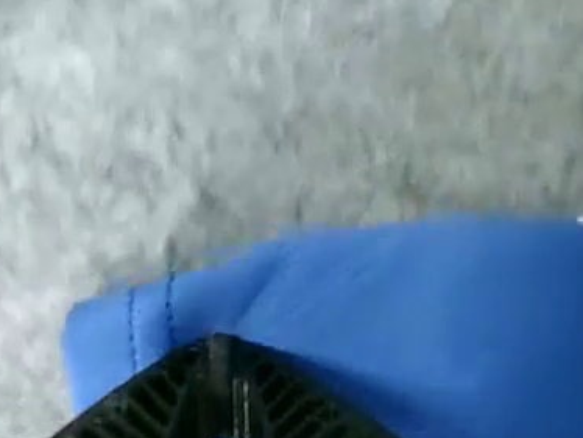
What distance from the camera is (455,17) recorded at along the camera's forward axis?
10.6 cm

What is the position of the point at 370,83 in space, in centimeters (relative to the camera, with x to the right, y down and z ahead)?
(1.2, -2.0, 10.8)

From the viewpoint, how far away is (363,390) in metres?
0.117

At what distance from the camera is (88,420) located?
0.332 ft

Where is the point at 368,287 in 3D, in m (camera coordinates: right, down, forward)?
(0.012, 0.011, 0.113)

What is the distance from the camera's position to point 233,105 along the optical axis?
10.8 centimetres

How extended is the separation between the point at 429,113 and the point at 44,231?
0.063m

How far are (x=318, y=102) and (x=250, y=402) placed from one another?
4.9cm

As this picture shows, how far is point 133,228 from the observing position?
4.45 inches

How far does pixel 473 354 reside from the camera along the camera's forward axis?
4.51 inches

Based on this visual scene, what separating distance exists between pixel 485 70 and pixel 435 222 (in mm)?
24

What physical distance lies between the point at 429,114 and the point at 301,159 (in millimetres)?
21

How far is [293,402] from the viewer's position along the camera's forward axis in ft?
0.357

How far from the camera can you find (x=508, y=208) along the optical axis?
114 mm

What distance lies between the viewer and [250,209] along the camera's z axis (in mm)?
113

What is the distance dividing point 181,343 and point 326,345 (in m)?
0.024

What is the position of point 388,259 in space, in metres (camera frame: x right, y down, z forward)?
(0.015, 0.006, 0.113)

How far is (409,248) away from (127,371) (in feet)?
0.164
